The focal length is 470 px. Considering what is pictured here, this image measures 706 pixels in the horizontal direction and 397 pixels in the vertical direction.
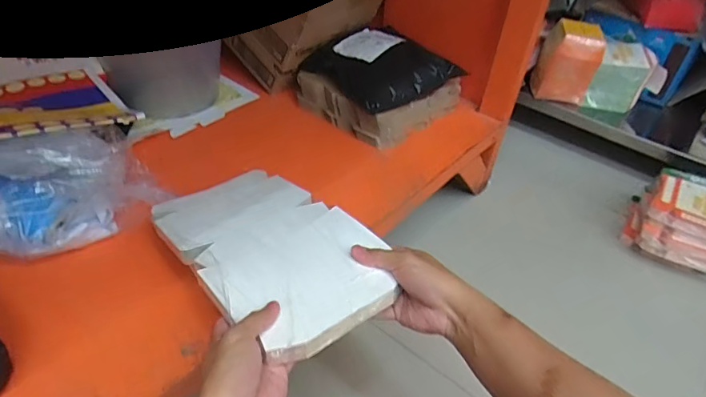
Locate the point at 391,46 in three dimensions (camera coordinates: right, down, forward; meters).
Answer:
(0.069, -0.276, 0.859)

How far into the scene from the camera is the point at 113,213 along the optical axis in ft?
2.13

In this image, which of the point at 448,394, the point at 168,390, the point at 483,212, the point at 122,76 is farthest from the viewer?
the point at 483,212

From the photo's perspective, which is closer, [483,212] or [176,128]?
[176,128]

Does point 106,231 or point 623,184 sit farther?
point 623,184

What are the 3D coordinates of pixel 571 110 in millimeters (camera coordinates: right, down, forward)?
(522, -210, 1132)

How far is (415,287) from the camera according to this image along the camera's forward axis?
470 millimetres

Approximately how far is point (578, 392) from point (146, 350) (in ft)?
1.38

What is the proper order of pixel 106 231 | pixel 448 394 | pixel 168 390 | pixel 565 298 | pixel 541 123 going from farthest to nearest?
pixel 541 123, pixel 565 298, pixel 448 394, pixel 106 231, pixel 168 390

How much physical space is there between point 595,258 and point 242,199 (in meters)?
0.68

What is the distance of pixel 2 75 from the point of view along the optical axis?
77.1 cm

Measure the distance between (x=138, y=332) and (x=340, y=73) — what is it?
553 mm

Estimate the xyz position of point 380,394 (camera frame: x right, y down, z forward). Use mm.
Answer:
(40, 285, 688)

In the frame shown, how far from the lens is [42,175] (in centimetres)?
58.0

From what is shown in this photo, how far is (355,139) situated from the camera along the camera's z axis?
0.84m

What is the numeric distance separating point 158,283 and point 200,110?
1.385ft

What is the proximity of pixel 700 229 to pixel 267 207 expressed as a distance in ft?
2.50

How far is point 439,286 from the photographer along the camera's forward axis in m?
0.46

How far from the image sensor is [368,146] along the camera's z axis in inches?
32.74

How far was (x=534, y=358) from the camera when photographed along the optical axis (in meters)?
0.39

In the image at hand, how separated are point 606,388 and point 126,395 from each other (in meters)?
0.43

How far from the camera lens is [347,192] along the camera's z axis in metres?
0.74

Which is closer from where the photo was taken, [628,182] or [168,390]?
[168,390]
